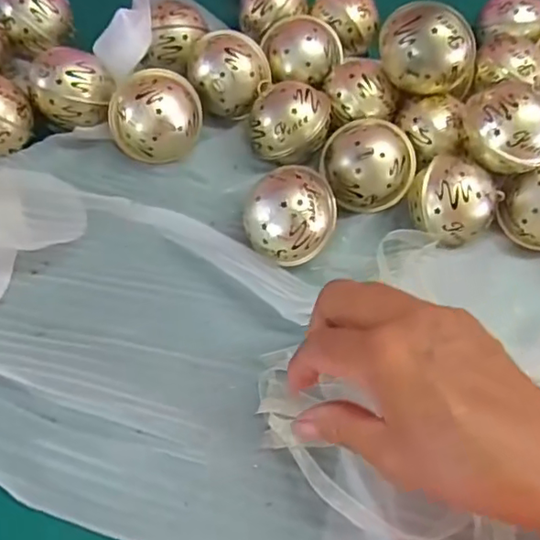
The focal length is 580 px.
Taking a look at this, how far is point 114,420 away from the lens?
31.2 cm

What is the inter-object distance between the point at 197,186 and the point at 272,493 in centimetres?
20.7

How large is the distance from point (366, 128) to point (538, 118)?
101 millimetres

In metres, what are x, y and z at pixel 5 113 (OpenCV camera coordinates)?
(-0.168, -0.099, 0.367)

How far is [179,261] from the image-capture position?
360mm

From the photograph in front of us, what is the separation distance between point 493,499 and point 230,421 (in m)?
0.146

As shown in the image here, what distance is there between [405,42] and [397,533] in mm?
282

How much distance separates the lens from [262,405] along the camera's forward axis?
1.065 feet

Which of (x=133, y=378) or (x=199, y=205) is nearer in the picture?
(x=133, y=378)

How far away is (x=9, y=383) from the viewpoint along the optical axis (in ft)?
1.042

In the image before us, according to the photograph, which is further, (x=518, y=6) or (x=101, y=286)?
(x=518, y=6)

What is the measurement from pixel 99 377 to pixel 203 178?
156 millimetres

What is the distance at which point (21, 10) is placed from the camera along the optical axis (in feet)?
1.328

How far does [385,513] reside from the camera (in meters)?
0.289

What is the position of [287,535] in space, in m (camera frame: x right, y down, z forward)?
(0.009, 0.136, 0.295)

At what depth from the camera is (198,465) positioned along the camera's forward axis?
304mm

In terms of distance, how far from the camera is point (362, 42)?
43.8 cm

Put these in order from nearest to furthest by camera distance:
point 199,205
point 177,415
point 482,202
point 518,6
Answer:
point 177,415 → point 482,202 → point 199,205 → point 518,6

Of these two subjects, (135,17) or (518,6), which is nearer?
(135,17)

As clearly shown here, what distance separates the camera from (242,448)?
1.023ft

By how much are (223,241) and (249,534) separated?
6.74 inches

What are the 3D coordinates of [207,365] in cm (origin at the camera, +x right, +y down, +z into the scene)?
(-3.6, 5.5, 33.3)

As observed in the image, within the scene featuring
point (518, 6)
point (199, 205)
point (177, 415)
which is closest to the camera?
point (177, 415)
